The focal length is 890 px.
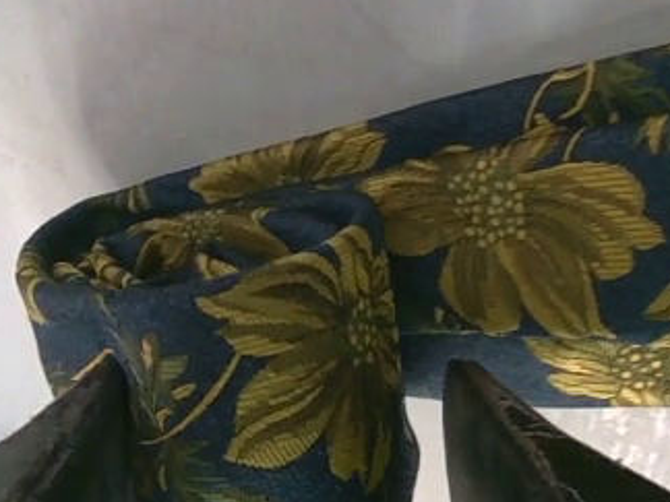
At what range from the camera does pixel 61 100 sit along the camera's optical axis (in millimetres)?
178

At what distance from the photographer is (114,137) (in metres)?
0.177

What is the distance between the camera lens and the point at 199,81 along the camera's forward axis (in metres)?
0.161

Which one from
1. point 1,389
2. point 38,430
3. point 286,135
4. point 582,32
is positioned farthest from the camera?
point 1,389

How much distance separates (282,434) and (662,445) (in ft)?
0.262

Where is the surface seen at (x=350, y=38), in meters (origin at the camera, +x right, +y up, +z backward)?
(0.002, 0.034, -0.142)

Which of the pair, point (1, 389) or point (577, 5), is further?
point (1, 389)

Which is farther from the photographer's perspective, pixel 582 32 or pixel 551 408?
pixel 551 408

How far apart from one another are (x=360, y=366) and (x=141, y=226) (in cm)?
5.1

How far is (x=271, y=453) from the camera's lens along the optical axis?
0.122 meters

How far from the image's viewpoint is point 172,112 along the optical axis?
16.7 centimetres

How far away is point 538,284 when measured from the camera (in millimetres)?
136

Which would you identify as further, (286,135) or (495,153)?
(286,135)

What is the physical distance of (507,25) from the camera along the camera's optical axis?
131 mm

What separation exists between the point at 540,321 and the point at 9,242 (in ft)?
0.441

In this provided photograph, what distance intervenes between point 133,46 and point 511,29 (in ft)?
0.231

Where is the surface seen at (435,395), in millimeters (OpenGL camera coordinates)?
(19, -28, -170)

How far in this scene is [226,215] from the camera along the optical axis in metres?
0.146

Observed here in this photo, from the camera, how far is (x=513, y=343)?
14.8 centimetres

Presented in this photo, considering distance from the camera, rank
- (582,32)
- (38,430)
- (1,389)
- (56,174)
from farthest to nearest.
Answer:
(1,389), (56,174), (582,32), (38,430)

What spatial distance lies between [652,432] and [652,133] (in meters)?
0.068

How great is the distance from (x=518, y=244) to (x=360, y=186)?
0.090 ft

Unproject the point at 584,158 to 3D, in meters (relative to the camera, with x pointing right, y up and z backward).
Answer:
(0.035, 0.013, -0.125)
